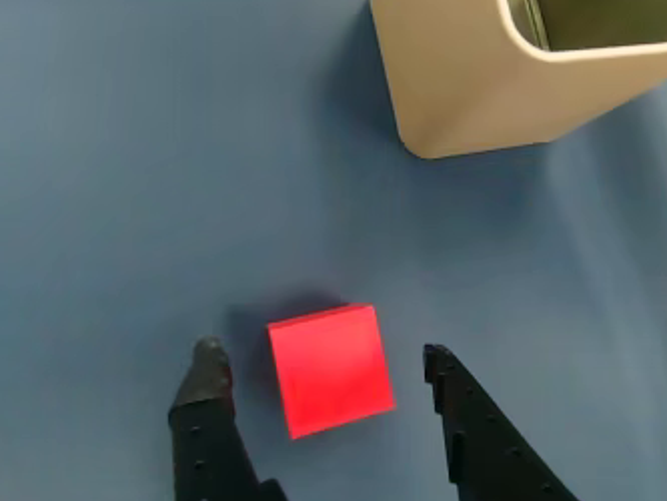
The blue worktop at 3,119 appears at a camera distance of 17.7 centimeters.
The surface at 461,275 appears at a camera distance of 19.2 centimeters.
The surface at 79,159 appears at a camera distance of 17.9 centimeters.
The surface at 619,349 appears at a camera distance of 19.6 centimeters.
